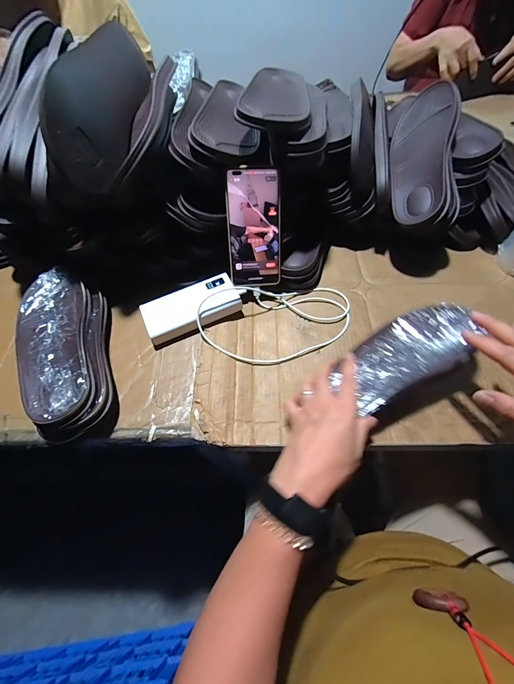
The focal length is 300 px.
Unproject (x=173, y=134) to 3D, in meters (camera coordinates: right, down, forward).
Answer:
(-0.111, -0.277, 0.392)

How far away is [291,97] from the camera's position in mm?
433

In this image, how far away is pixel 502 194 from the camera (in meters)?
0.515

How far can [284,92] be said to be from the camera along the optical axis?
0.440m

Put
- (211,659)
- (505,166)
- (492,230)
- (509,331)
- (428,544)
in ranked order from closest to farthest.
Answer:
(211,659) < (509,331) < (428,544) < (492,230) < (505,166)

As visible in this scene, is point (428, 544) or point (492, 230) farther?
point (492, 230)

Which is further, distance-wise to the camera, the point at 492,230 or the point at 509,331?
the point at 492,230

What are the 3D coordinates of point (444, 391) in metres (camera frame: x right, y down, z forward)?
(0.251, 0.067, 0.400)

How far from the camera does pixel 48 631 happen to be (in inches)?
38.60

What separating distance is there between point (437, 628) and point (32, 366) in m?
0.475

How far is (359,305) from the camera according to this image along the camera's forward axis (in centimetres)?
47.6

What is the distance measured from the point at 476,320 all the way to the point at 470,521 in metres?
0.321

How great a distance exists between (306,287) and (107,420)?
1.160 ft

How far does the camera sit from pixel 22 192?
1.195ft

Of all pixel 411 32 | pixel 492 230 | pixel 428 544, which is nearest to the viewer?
pixel 428 544

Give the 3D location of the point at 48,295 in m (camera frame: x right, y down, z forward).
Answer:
(-0.316, -0.070, 0.447)

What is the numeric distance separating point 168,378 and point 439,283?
0.456 meters

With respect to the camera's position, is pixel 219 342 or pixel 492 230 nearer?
pixel 219 342

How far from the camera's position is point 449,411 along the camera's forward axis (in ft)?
1.267

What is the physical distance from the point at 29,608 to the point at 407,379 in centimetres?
141.0

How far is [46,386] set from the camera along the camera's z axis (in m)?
0.355

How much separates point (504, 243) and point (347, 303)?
0.285m

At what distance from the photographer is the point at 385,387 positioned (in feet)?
1.166
